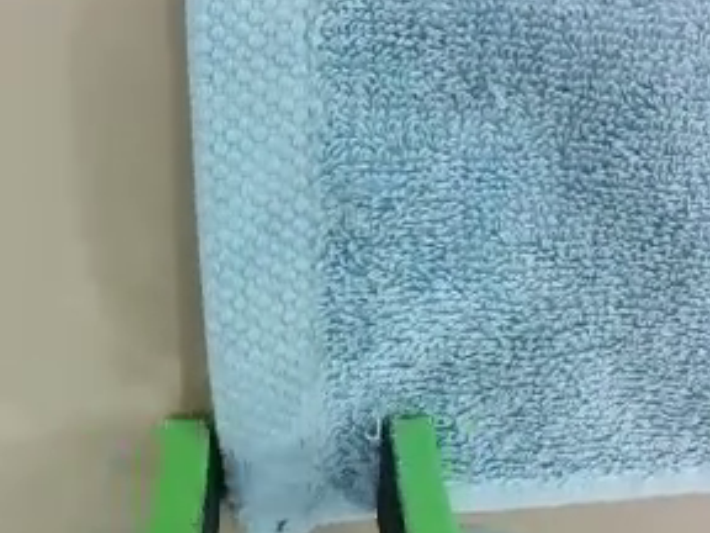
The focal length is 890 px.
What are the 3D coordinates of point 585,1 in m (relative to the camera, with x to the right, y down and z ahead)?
(0.035, -0.040, 0.128)

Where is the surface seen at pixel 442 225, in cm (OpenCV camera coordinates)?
(1.4, -0.6, 14.0)

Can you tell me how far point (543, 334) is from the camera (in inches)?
5.89

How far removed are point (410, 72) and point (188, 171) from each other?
3.6 cm

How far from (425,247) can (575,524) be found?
6.9 cm

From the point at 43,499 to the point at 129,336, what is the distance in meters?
0.04

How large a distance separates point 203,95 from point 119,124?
1.3cm

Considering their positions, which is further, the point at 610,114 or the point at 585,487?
the point at 585,487

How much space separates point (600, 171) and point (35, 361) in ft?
0.32

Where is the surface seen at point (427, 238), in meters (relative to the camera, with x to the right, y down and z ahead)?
(0.012, -0.004, 0.140)

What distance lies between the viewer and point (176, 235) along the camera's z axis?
0.448 ft

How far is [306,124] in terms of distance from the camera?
13.1cm

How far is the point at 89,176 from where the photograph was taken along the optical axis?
0.431ft

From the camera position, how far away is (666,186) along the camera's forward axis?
0.464 feet

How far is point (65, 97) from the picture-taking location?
0.13 meters

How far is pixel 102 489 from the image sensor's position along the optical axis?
154 mm

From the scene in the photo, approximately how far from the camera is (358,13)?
12.6 cm

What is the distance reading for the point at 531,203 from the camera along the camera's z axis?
0.14 metres

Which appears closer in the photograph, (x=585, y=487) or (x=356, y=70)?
(x=356, y=70)

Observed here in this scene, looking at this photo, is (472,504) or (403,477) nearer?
(403,477)
